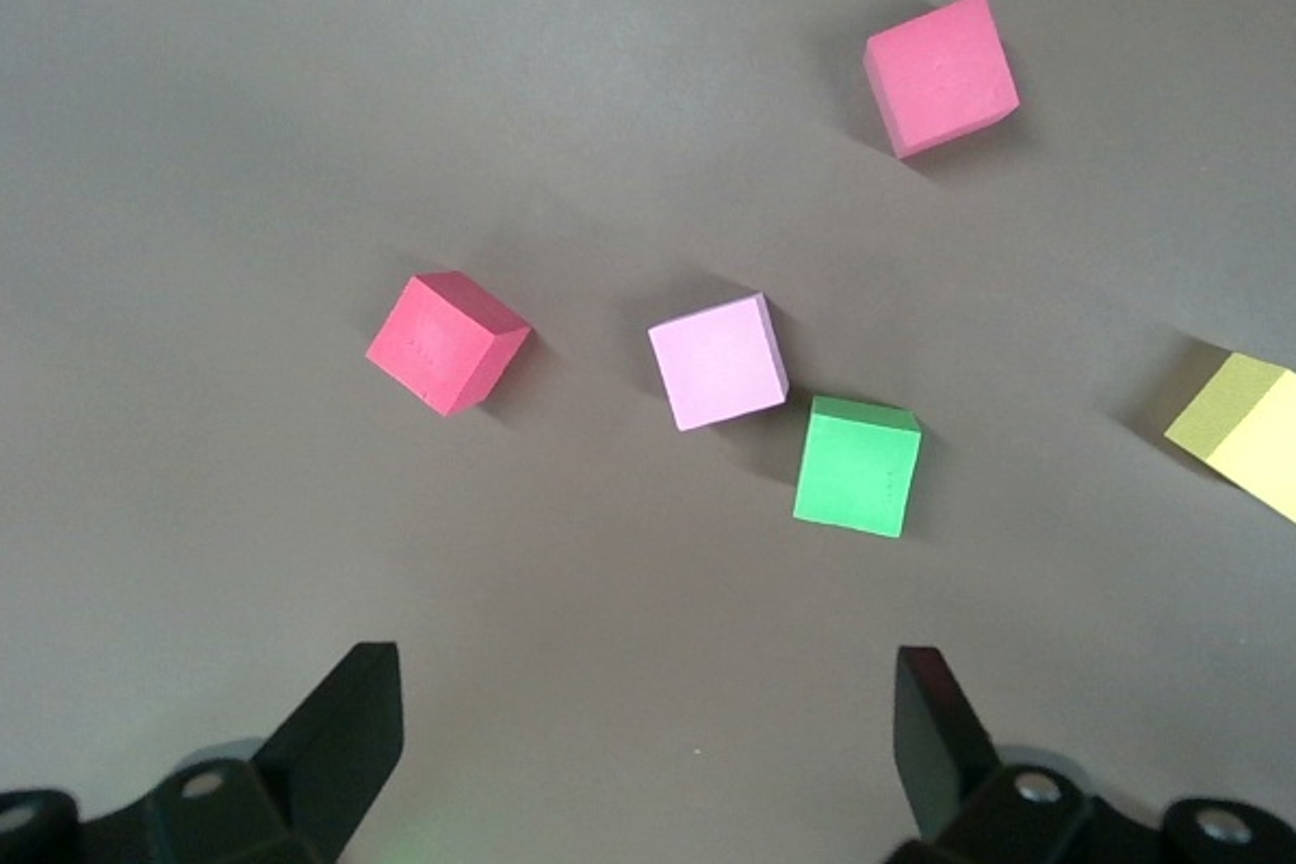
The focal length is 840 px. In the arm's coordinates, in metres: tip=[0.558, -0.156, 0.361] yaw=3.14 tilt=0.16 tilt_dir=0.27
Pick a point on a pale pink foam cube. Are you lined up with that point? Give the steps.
Pale pink foam cube: at (720, 356)
Spot straight below the gripper: (773, 399)
Offset right in the picture ≈ -0.025 m
Offset up in the picture ≈ 0.034 m
Picture right, in the arm's axes = (cos(yaw), sin(yaw)) = (cos(3.14), sin(3.14)) = (-1.000, 0.002)
Picture up, in the arm's axes = (-sin(yaw), cos(yaw)) = (-0.002, -1.000)
Move = offset right × picture right + offset up × picture up = -0.025 × (-1.000, 0.002) + 0.034 × (-0.002, -1.000) = (0.025, -0.034) m
Goal = tip + move = (0.558, -0.156) + (0.025, -0.034) = (0.583, -0.190) m
Length of the move = √(0.025² + (-0.034)²) = 0.042 m
Lined up (within 0.02 m)? 0.042 ≥ 0.02, so no
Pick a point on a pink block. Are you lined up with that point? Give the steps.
Pink block: at (937, 70)
Spot straight below the gripper: (773, 399)
Offset right in the picture ≈ 0.089 m
Offset up in the picture ≈ 0.179 m
Picture right, in the arm's axes = (cos(yaw), sin(yaw)) = (cos(3.14), sin(3.14)) = (-1.000, 0.002)
Picture up, in the arm's axes = (-sin(yaw), cos(yaw)) = (-0.002, -1.000)
Move = offset right × picture right + offset up × picture up = 0.089 × (-1.000, 0.002) + 0.179 × (-0.002, -1.000) = (-0.089, -0.179) m
Goal = tip + move = (0.558, -0.156) + (-0.089, -0.179) = (0.469, -0.335) m
Length of the move = √((-0.089)² + (-0.179)²) = 0.200 m
Lined up (within 0.02 m)? 0.200 ≥ 0.02, so no
